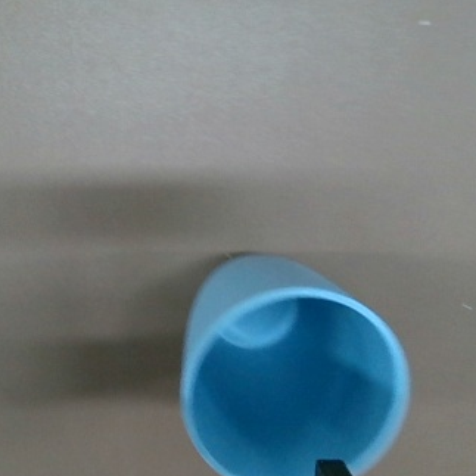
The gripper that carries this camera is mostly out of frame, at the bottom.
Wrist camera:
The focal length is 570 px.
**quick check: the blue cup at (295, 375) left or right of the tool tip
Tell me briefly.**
Right, no doubt.

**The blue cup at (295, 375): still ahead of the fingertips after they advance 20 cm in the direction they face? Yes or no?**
No

